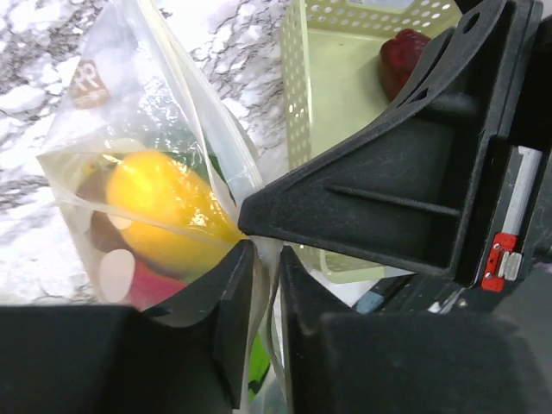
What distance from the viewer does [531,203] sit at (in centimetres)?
10.9

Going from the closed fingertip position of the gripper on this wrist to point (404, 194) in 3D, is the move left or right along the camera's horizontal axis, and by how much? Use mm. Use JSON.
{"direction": "right", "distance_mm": 55}

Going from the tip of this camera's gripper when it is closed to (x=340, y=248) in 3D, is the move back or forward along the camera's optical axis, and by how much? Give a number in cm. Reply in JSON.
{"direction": "back", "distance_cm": 2.3}

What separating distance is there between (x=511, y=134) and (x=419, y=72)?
4.7cm

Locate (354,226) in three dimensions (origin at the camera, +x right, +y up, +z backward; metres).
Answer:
(0.029, -0.006, -0.130)

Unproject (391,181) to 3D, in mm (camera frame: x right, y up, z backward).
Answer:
(43, 11, -130)

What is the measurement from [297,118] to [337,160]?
0.219 metres

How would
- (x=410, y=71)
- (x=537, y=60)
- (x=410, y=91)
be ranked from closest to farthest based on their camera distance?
1. (x=537, y=60)
2. (x=410, y=91)
3. (x=410, y=71)

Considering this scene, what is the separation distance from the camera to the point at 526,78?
0.118 m

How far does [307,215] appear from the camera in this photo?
129 millimetres

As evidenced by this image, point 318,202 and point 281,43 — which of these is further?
point 281,43

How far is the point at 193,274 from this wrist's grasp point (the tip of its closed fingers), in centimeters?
3.9

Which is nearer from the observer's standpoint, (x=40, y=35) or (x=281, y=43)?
(x=40, y=35)

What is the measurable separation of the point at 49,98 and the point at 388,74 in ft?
1.143

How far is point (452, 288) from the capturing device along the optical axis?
0.445m

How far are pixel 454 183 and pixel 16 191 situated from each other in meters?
0.342

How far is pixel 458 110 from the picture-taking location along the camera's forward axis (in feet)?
0.397

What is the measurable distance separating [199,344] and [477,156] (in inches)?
4.32

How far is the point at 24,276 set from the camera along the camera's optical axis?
0.293 meters

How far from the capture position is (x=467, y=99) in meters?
0.120

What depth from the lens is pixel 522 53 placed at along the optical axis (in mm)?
113

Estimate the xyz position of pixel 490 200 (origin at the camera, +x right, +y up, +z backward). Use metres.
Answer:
(0.071, 0.004, -0.112)

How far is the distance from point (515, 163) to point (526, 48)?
4.0cm

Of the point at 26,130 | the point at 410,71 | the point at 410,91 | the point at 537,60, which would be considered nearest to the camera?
the point at 537,60

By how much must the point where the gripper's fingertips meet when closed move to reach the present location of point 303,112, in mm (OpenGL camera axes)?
(30, 112, -169)

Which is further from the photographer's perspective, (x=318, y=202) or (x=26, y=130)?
(x=26, y=130)

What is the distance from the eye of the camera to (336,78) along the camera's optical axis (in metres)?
0.402
